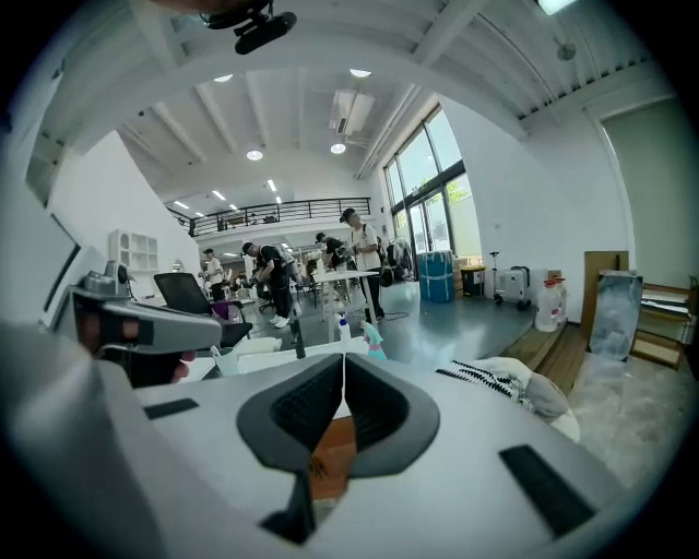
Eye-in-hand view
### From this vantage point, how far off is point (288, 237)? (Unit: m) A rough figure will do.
6.01 m.

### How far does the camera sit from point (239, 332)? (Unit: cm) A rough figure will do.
It's 109 cm away.

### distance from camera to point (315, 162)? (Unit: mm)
Roughly 5717 mm.

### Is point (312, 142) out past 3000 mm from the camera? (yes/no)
Yes.

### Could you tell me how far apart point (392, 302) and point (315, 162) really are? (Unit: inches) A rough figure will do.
I get 239 in.

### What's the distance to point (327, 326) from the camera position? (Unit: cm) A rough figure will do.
Maybe 221 cm.

